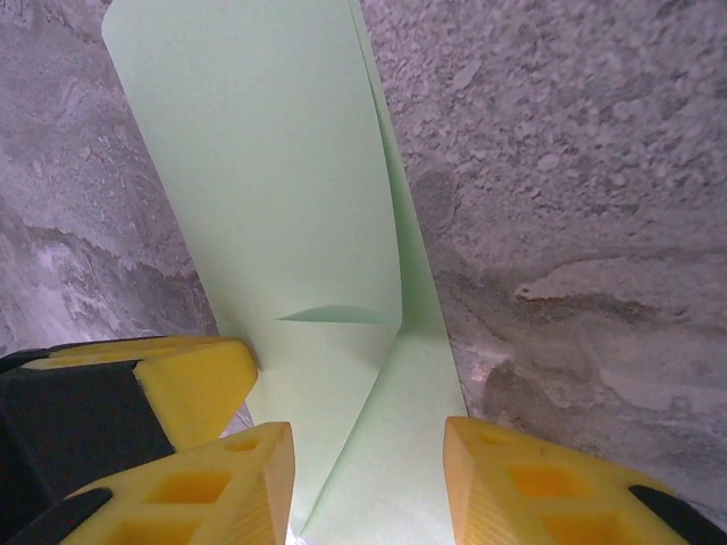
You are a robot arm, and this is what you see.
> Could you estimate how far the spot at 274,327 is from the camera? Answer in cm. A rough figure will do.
Somewhere near 14 centimeters.
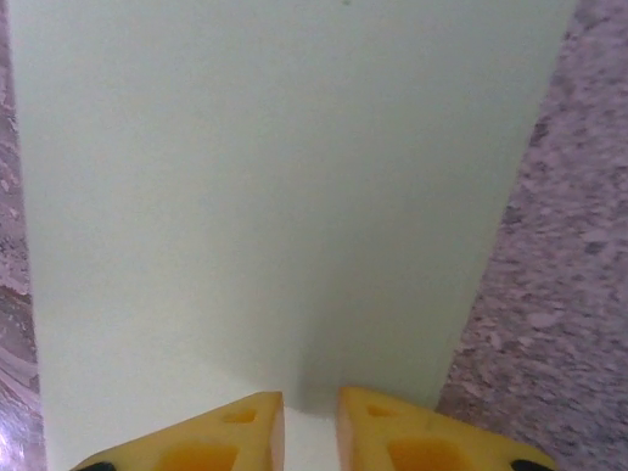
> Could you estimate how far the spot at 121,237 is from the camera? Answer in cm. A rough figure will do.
Somewhere near 11 centimeters.
